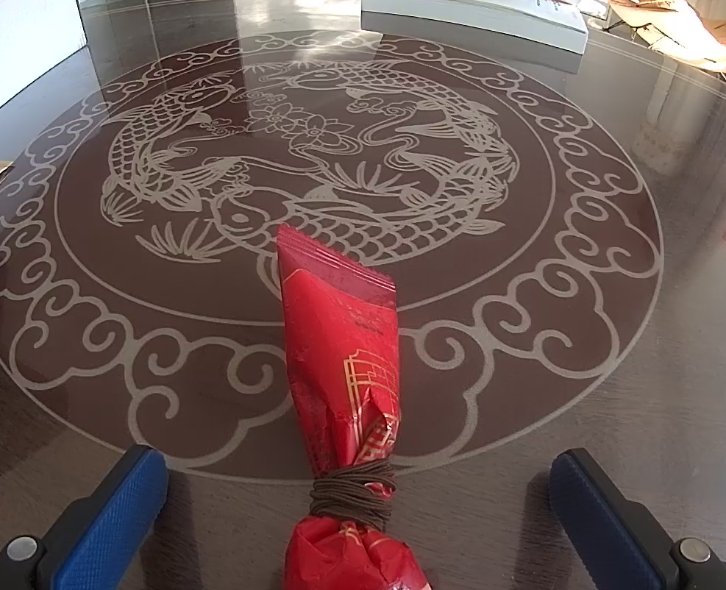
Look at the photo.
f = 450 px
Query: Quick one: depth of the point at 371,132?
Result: Roughly 21.4 cm.
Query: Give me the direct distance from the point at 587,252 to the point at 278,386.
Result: Roughly 12.8 cm.
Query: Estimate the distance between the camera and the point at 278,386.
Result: Roughly 12.8 cm.
